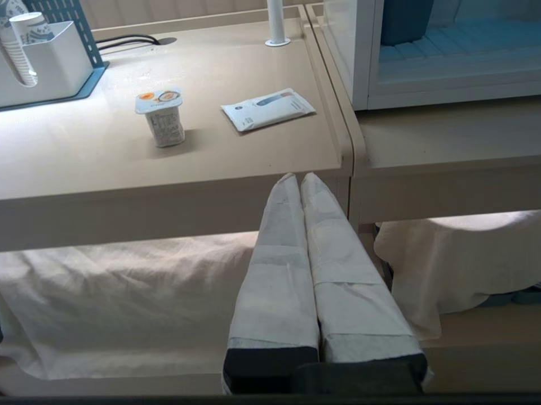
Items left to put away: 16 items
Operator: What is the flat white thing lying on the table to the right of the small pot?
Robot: A white sachet or packet
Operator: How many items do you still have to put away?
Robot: 16 items
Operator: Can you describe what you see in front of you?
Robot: I see a pale tabletop with a small pot and a flat white packet on it, and a white holder at the left on a blue base. A white open-fronted cabinet or box stands at the upper right, and pale cloth hangs below the table. My two white-covered gripper fingers reach in from the bottom.
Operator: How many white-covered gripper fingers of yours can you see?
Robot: I can see two white-covered gripper fingers.
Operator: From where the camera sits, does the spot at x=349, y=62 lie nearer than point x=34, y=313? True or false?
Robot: true
